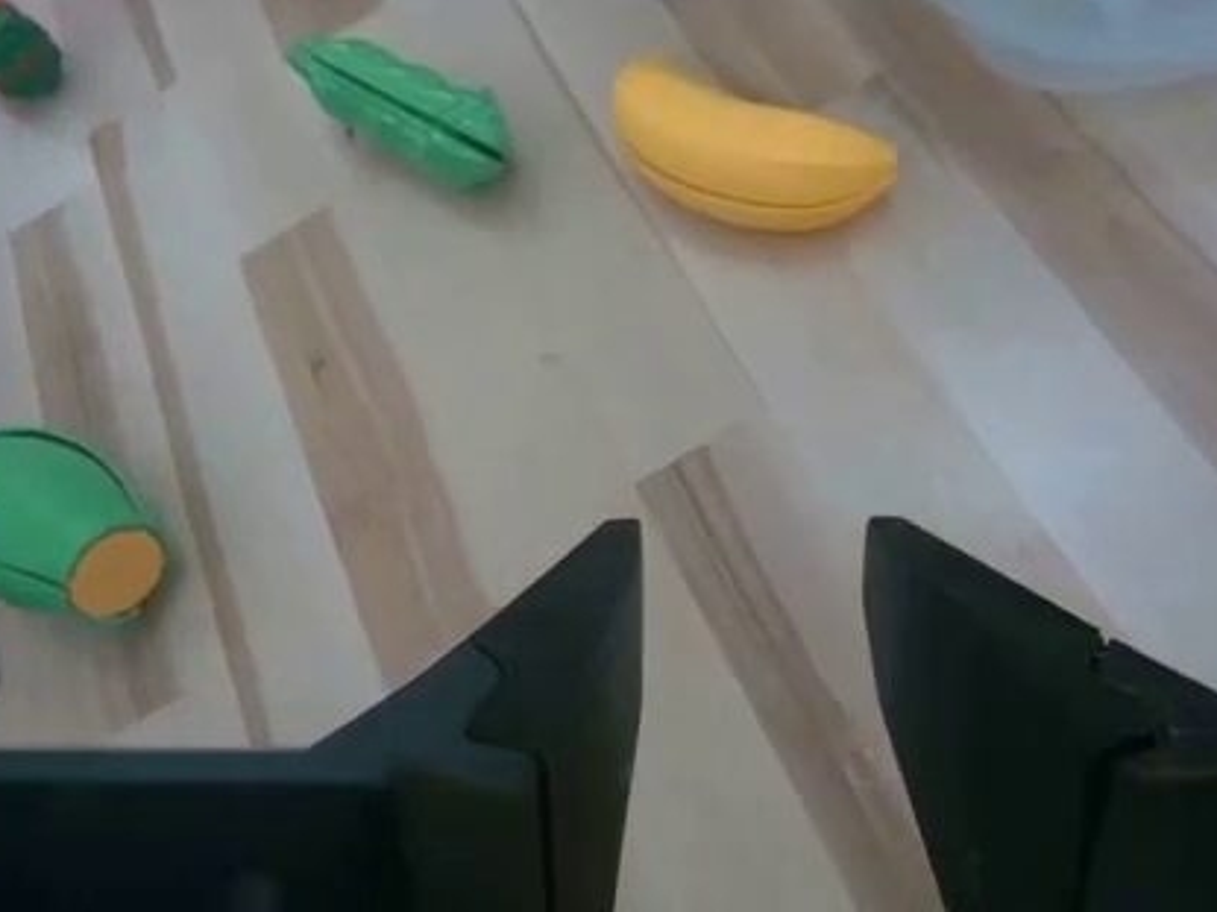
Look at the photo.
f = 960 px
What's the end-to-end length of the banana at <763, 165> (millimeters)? ~81 mm
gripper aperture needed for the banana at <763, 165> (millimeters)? ~34 mm
